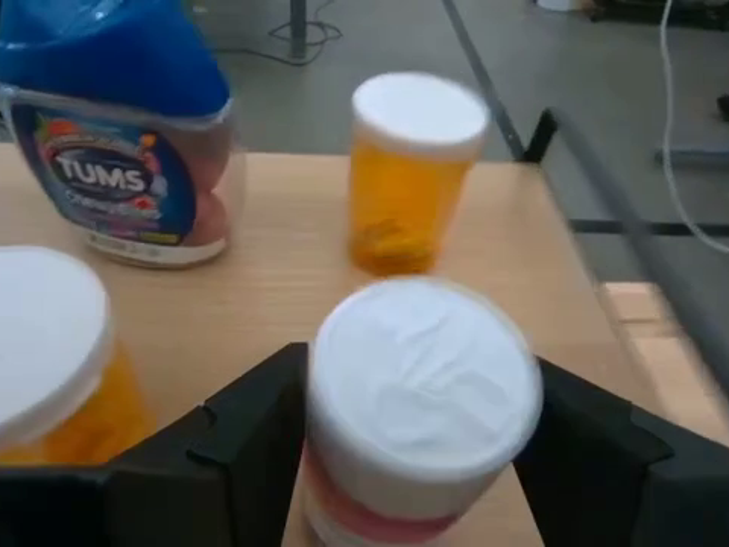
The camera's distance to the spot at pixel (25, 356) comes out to 0.088m.
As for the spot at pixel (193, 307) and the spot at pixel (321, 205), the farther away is the spot at pixel (321, 205).
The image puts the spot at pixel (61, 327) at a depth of 0.093m.
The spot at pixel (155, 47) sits 0.135m from the camera.
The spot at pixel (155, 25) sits 0.134m from the camera.
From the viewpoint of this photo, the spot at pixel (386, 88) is 0.172m away.
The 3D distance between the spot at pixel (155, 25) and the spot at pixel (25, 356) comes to 0.095m.
